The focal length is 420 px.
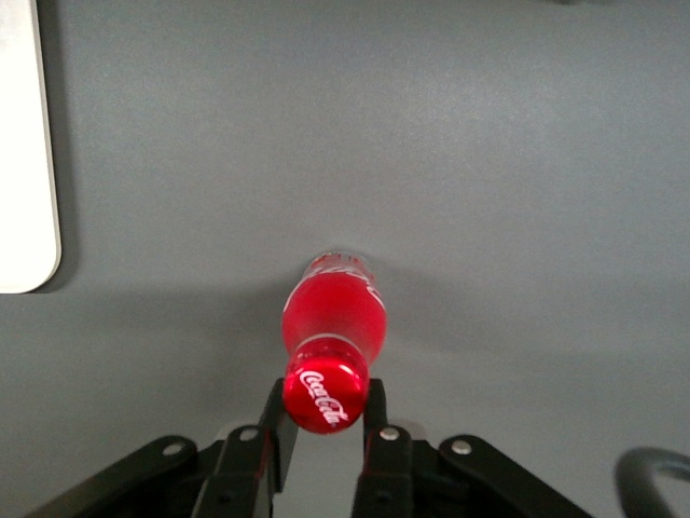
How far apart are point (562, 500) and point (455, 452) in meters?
0.025

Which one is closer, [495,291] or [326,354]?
[326,354]

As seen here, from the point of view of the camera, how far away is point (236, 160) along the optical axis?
0.966 feet

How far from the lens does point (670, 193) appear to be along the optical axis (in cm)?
30.3

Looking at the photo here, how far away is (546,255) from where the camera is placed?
1.010 feet

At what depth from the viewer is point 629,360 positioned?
32.0 cm

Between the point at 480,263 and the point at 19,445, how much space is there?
38.1cm

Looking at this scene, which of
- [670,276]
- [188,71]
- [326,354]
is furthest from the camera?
[670,276]

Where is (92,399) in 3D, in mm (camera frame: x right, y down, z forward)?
(-199, 108, 317)

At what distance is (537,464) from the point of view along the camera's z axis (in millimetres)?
331

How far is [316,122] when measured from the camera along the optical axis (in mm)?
292

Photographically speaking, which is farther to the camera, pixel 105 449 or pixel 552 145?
pixel 105 449

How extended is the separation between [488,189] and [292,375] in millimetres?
228

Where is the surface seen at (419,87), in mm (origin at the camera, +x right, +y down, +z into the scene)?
(49, -120, 290)

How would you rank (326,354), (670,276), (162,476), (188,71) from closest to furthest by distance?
(162,476) → (326,354) → (188,71) → (670,276)

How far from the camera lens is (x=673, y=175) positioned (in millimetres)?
301

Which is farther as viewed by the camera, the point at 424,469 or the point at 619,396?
the point at 619,396

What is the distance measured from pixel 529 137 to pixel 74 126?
32.2cm

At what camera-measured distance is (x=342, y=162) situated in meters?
0.296

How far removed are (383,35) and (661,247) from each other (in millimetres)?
257

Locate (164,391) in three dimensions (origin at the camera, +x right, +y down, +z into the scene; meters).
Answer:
(-0.142, 0.101, 0.317)

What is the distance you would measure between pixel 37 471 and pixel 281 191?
0.293 meters

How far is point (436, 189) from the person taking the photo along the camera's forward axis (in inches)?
11.80
